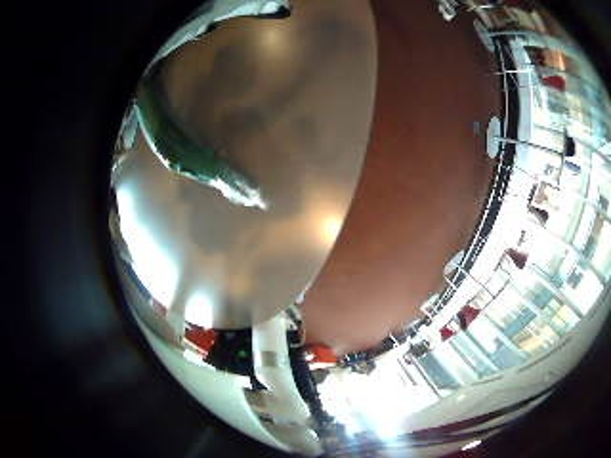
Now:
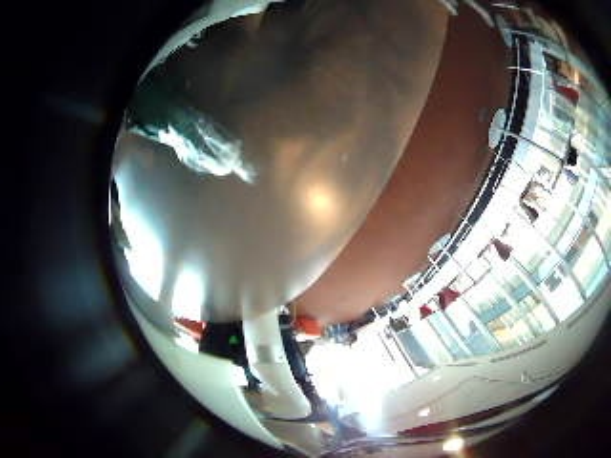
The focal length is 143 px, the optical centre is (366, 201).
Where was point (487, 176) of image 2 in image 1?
[493, 187]
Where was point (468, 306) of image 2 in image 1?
[491, 322]
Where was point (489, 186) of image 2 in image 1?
[496, 196]
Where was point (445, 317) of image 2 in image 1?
[468, 337]
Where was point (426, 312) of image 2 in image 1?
[447, 333]
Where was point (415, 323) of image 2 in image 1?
[436, 346]
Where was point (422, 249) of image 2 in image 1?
[437, 269]
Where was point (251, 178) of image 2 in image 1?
[265, 208]
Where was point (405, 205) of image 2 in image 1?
[412, 226]
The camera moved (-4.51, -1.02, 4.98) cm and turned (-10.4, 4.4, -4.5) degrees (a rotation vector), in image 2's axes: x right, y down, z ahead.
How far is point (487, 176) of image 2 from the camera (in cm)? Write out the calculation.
Same point in image 1: (493, 187)
Lens distortion: too large to triangulate
Depth by eye: about 189.2 cm
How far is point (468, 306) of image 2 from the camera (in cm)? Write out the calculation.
Same point in image 1: (491, 322)
Lens distortion: too large to triangulate
Depth by eye: about 312.3 cm
